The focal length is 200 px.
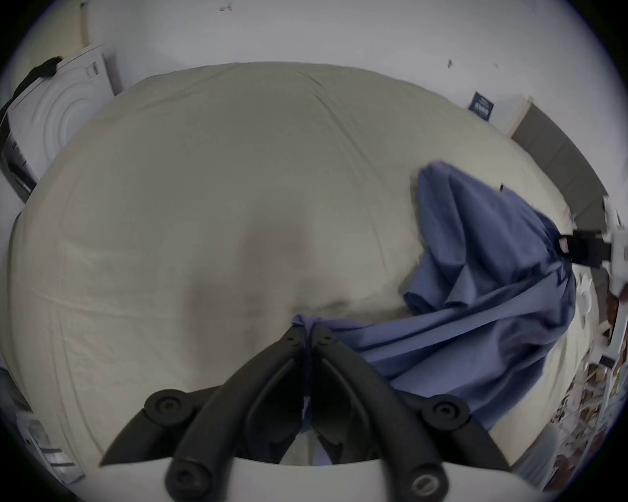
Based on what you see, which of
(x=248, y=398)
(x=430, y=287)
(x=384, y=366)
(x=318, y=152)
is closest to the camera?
(x=248, y=398)

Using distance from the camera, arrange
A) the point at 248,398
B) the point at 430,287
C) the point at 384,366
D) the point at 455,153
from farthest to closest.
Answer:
the point at 455,153 > the point at 430,287 > the point at 384,366 > the point at 248,398

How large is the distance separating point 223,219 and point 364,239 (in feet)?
0.341

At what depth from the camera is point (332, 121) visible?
0.220 m

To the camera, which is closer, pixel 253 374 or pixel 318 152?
pixel 253 374

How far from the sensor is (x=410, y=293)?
5.17 inches

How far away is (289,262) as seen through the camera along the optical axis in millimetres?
127

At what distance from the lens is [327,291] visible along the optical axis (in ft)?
0.400

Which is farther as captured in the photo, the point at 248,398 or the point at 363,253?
the point at 363,253

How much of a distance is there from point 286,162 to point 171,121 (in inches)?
8.03

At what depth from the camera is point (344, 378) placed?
65mm

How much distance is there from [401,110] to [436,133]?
8.3cm

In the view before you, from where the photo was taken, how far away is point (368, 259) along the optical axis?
136 mm

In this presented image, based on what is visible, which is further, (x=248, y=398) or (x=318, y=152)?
(x=318, y=152)

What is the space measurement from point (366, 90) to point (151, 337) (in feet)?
1.681

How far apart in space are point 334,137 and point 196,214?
6.55 inches

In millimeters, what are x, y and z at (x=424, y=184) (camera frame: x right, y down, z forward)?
(109, -65, 169)

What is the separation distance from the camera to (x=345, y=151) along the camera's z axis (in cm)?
19.0

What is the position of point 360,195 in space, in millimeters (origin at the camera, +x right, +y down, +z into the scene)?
(40, -47, 162)

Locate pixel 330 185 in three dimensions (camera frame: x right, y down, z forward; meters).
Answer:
(0.015, -0.056, 0.162)

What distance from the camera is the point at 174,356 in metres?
0.088

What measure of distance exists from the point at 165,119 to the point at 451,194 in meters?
0.377

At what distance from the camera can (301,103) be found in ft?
0.783
